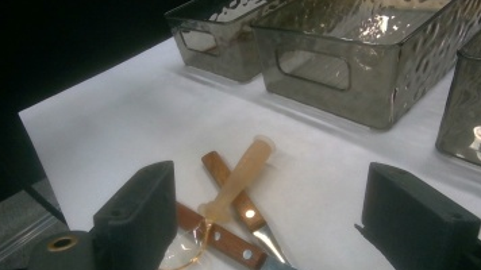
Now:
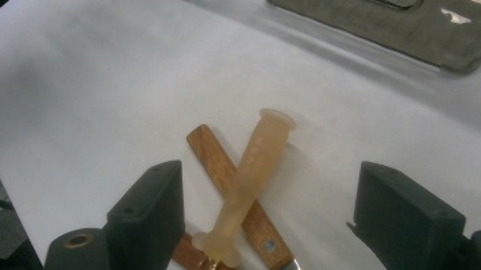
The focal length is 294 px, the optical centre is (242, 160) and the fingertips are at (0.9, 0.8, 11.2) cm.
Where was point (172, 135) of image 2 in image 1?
[190, 159]
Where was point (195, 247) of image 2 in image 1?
[196, 213]
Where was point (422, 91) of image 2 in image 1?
[358, 139]
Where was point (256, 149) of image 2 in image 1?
[247, 158]
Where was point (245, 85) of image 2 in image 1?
[245, 133]
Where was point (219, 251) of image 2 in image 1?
[214, 215]
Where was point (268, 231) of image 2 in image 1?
[250, 205]
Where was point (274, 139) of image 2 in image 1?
[260, 151]
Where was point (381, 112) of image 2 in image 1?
[333, 150]
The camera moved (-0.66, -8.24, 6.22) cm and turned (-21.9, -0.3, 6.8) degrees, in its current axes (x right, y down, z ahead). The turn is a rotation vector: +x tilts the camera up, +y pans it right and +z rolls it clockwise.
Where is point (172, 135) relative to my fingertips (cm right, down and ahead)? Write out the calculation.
Match in image 1: (190, 159)
Lens distortion: small
Without the rotation = (190, 159) rotated by (21.9, 0.3, -6.8) degrees = (181, 48)
Parallax in y = 48 - 135 = -87 px
Pixels from centre = 48 - 160 = -112 px
Depth = (focal length * move down - pixels from centre * move ahead) / parallax = (294 * (-8.24) - (-112) * 6.22) / (-87) = (-2422.56 - (-696.64)) / (-87) = -1725.92 / (-87) = 19.8 cm
Right of the camera = (x - centre x) * depth / focal length = (172 - 242) * 19.8 / 294 = -4.7 cm
Down from the camera = (y - centre y) * depth / focal length = (135 - 160) * 19.8 / 294 = -1.7 cm
From the fingertips = (right, down, depth) - fingertips = (-4.7, -1.7, 19.8) - (0.9, 0.8, 11.2) = (-5.6, -2.5, 8.6) cm
Would closing now pinch that exact spot? no
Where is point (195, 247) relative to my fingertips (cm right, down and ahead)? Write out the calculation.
Match in image 1: (196, 213)
Lens distortion: small
Without the rotation = (196, 213) rotated by (21.9, 0.3, -6.8) degrees = (197, 105)
Parallax in y = 105 - 247 = -142 px
Pixels from centre = 105 - 160 = -55 px
Depth = (focal length * move down - pixels from centre * move ahead) / parallax = (294 * (-8.24) - (-55) * 6.22) / (-142) = (-2422.56 - (-342.1)) / (-142) = -2080.46 / (-142) = 14.7 cm
Right of the camera = (x - centre x) * depth / focal length = (195 - 242) * 14.7 / 294 = -2.4 cm
Down from the camera = (y - centre y) * depth / focal length = (247 - 160) * 14.7 / 294 = 4.3 cm
From the fingertips = (right, down, depth) - fingertips = (-2.4, 4.3, 14.7) - (0.9, 0.8, 11.2) = (-3.3, 3.5, 3.5) cm
Would closing now pinch that exact spot? no
